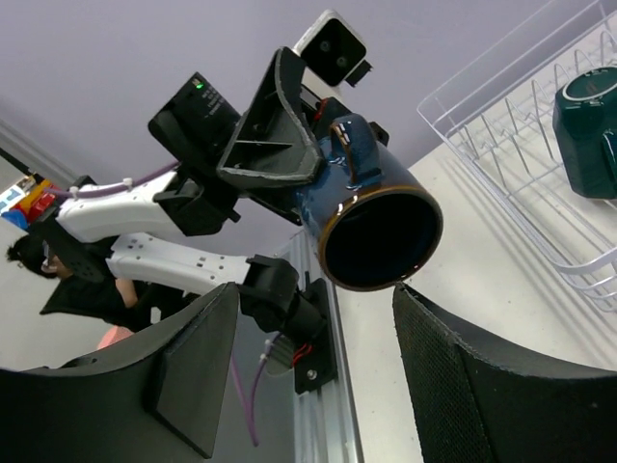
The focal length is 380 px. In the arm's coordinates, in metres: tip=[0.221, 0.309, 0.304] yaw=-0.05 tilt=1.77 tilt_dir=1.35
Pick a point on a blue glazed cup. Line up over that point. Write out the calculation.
Blue glazed cup: at (371, 221)
Going straight down, the gripper lands: below the picture
Gap right in the picture ≈ 0.018 m
Gap up in the picture ≈ 0.059 m
Picture right, in the arm's axes = (cos(yaw), sin(yaw)) = (cos(-0.05), sin(-0.05)) = (0.999, -0.050)
Picture up, in the arm's axes = (-sin(yaw), cos(yaw)) = (0.050, 0.999)
Move = gap right * picture right + gap up * picture up = 0.018 * (0.999, -0.050) + 0.059 * (0.050, 0.999) = (0.021, 0.058) m
Target = tip + move = (0.221, 0.309) + (0.021, 0.058) = (0.242, 0.367) m
Length of the move = sqrt(0.021^2 + 0.058^2) = 0.062 m
Already lined up (within 0.02 m)? 0.062 >= 0.02, so no
